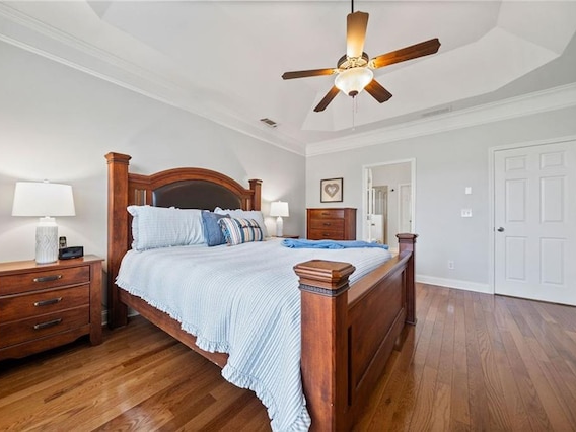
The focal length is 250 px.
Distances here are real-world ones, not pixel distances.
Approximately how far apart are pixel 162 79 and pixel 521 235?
196 inches

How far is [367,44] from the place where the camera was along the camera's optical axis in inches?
107

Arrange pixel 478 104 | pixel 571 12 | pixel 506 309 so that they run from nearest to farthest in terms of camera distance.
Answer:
pixel 571 12
pixel 506 309
pixel 478 104

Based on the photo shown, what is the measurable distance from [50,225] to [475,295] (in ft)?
15.8

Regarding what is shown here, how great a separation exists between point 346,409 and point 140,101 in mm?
3284

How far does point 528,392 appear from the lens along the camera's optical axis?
1.56 metres

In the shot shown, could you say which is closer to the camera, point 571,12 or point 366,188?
point 571,12

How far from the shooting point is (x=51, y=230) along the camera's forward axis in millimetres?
1844

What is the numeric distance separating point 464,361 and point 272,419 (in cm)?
164

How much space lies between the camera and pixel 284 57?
2.90m

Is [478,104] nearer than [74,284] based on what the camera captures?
No

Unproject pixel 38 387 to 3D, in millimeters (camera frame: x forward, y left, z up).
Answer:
(1490, 1572, -1078)

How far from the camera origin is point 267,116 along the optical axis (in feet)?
12.7

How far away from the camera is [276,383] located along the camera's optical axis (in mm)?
1031

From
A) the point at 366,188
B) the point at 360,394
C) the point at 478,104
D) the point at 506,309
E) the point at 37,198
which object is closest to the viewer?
the point at 360,394

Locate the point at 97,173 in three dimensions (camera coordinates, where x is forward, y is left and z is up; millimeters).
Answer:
(2377, 1891, 417)

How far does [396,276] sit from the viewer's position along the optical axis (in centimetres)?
203

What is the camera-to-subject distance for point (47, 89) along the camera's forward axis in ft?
6.84

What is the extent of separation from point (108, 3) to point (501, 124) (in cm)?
476

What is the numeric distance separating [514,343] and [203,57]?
401 centimetres

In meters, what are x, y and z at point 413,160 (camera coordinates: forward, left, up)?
(4.23, -2.08, 0.93)

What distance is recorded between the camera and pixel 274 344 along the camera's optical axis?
41.7 inches

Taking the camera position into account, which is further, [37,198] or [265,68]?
[265,68]
